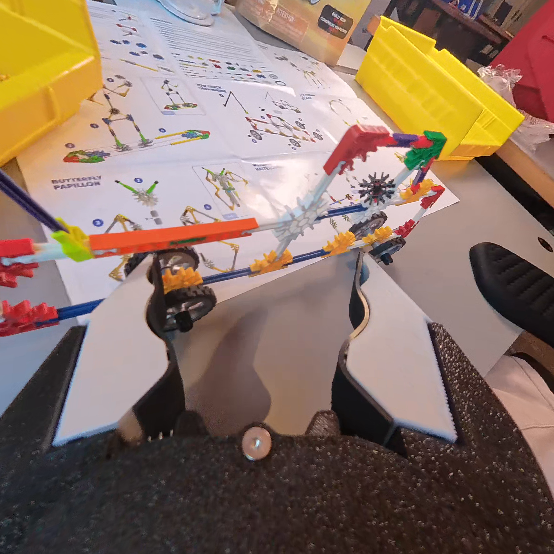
**Question:** What depth would a depth sensor at the camera report for the white printed instruction sheet at x=188, y=103? Answer in a sentence.
**Answer:** The z-distance from the camera to the white printed instruction sheet at x=188, y=103 is 299 mm.

**Question:** How far off is the spot at pixel x=540, y=59 from whoever took this picture? Answer in a sentence.
**Answer:** In camera coordinates, the spot at pixel x=540, y=59 has a depth of 780 mm.

**Question:** Tell me how far into the scene the grey tabletop at x=456, y=210 sits, measured from the camera. Answer in a sentence.
**Answer:** Seen from the camera, the grey tabletop at x=456, y=210 lies at a depth of 450 mm.

**Question:** Work out how far the spot at pixel x=70, y=302 is from the camera's viewpoint. Answer in a sentence.
**Answer:** The distance between the lens and the spot at pixel x=70, y=302 is 152 mm.

**Question:** Work out how far the spot at pixel x=84, y=353 is from the camera's viewpoint. Answer in a sentence.
**Answer:** The spot at pixel x=84, y=353 sits 72 mm from the camera.

**Question:** Please tell me the depth of the spot at pixel x=168, y=272 as seen from the camera. Answer in a sentence.
**Answer:** The spot at pixel x=168, y=272 has a depth from the camera of 128 mm.

